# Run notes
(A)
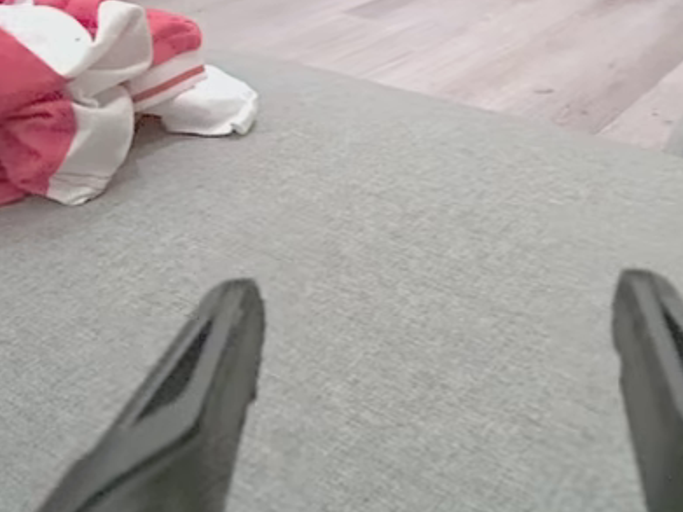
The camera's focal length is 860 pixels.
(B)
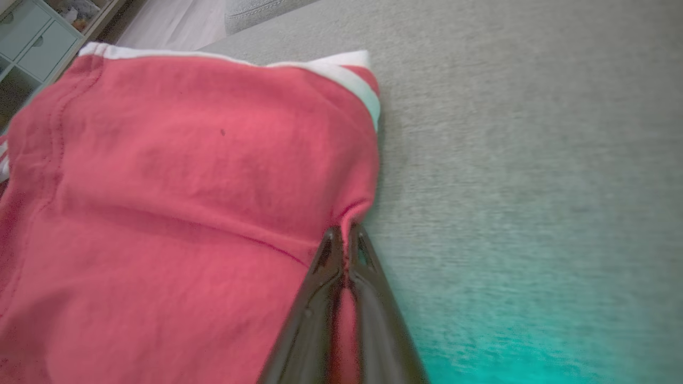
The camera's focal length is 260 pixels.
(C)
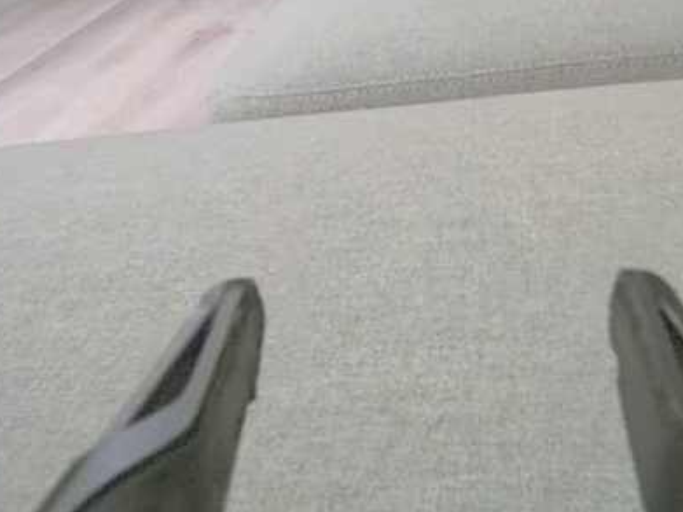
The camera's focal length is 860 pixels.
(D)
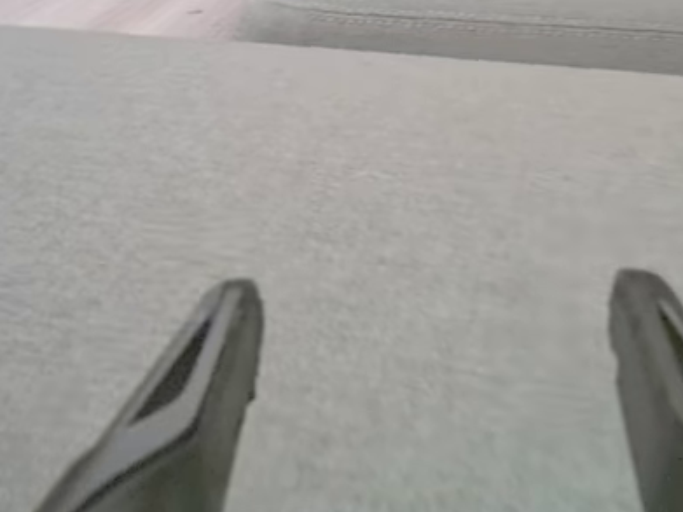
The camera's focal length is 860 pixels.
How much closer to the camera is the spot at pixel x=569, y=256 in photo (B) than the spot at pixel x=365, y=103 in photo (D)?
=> 25.7cm
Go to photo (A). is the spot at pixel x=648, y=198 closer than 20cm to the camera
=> No
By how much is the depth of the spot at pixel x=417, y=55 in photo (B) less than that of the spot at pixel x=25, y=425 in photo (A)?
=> 13.5cm
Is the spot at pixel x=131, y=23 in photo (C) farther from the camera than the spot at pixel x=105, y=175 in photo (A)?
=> Yes
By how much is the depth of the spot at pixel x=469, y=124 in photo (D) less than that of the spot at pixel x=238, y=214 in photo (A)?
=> 5.8cm
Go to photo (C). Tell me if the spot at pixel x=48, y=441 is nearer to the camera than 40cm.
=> Yes
